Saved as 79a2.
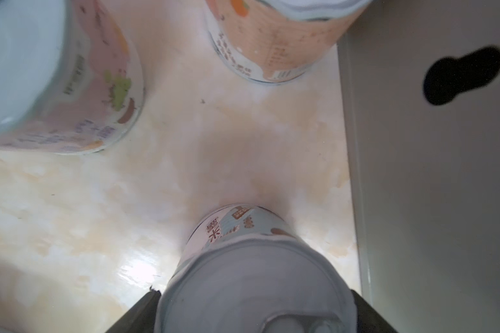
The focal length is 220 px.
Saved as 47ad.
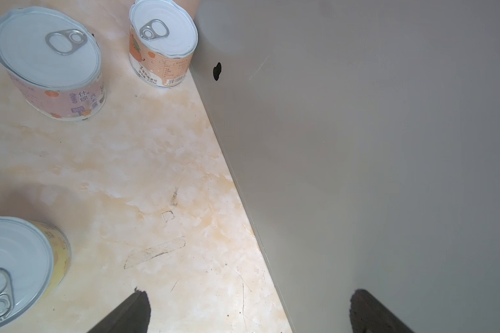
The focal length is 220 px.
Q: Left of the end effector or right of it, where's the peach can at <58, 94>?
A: left
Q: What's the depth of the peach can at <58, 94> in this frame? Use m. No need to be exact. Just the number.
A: 0.19
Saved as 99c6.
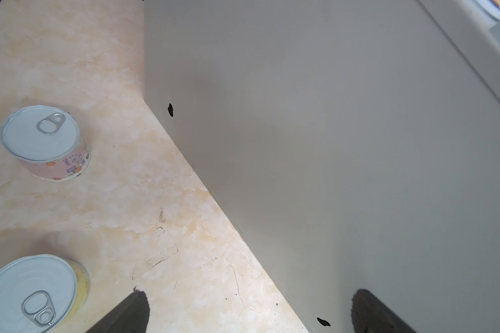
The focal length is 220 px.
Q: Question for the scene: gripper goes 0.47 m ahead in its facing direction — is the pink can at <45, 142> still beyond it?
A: No.
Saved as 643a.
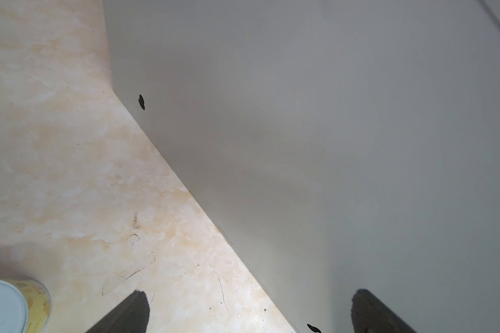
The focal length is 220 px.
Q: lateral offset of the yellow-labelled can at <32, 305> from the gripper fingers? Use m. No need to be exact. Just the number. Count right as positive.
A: -0.20
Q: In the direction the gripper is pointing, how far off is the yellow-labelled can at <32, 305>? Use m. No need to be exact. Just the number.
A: 0.07
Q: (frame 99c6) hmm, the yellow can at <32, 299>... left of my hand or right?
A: left
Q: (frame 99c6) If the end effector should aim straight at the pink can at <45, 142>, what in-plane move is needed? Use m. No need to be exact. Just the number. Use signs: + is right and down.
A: [-0.24, -0.01]
